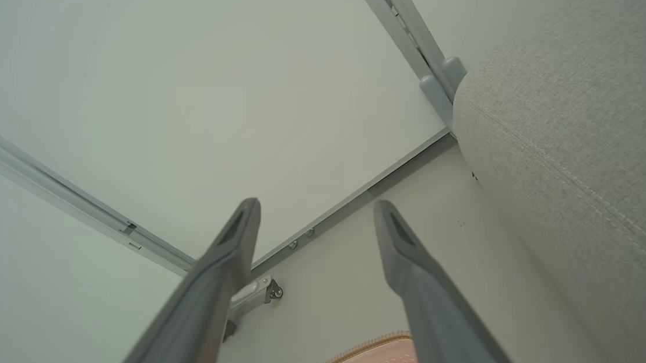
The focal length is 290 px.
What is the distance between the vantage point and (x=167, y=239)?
3.130 feet

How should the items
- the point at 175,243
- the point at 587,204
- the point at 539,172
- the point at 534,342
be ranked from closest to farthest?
the point at 587,204
the point at 539,172
the point at 534,342
the point at 175,243

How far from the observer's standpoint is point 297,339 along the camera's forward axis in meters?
0.78

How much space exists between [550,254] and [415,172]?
59.4 cm

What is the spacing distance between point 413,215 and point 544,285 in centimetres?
32.9

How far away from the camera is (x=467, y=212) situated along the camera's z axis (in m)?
0.67

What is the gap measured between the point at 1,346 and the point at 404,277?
110.0 centimetres

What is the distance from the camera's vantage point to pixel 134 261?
0.80 meters

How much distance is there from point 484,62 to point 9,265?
3.253 ft

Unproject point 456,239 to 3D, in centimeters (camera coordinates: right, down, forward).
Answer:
(29.3, 12.8, 64.3)

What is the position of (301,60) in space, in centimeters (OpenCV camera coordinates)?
(-5.3, -29.0, 68.5)

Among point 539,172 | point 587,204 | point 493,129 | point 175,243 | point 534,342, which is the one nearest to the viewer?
point 587,204

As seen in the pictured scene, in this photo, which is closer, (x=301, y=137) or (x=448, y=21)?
(x=448, y=21)

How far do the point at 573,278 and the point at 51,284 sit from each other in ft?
3.09

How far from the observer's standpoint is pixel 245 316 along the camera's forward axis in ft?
3.30

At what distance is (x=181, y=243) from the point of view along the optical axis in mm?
967

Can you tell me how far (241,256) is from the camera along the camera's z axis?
0.09 meters

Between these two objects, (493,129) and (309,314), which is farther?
(309,314)

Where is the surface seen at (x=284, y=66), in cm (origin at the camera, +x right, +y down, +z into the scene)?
(-9.5, -27.8, 69.0)

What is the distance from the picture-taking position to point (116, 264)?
74.9 cm

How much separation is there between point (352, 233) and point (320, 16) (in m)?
0.60

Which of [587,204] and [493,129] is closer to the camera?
[587,204]

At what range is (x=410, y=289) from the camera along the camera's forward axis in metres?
0.08
